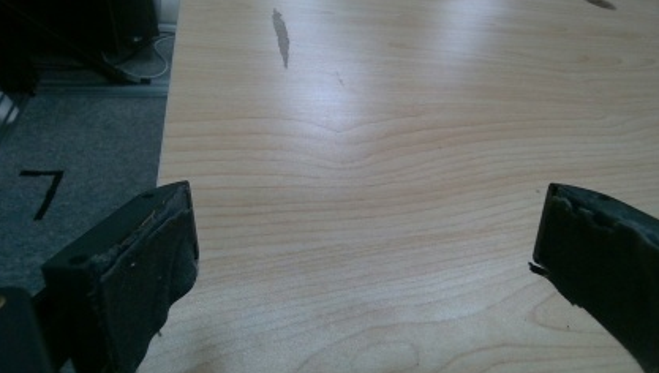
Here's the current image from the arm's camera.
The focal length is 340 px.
What's the range from the camera to the spot at (35, 206) (inches)?
33.4 in
How far off is the spot at (187, 297) from whoever took this picture (inches)?
4.6 in
depth from camera for the spot at (35, 120)
[inches]
40.8 in
Compare the depth of the spot at (547, 258) and the spot at (632, 154). Which is farther?
The spot at (632, 154)
Where along the depth axis is the spot at (568, 68), counting from the camera (inches)?
12.3 in
Quick check: how far is the spot at (547, 258) from the spot at (35, 120) (inches)?
53.7 in
What distance is the spot at (32, 103) from the camera at (inches)?
42.6 in
